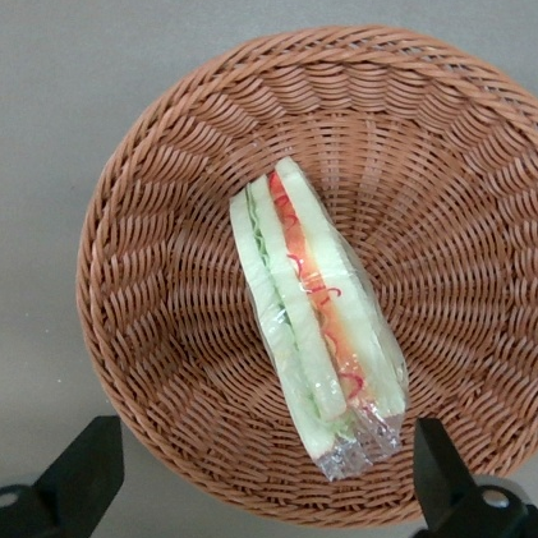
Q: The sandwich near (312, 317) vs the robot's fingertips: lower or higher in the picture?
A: The sandwich near (312, 317) is higher in the picture.
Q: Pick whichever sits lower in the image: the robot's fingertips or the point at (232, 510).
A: The point at (232, 510) is lower in the image.
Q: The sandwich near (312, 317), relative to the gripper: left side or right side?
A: Should be right.
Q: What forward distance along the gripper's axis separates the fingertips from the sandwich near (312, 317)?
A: About 6.7cm along the axis.
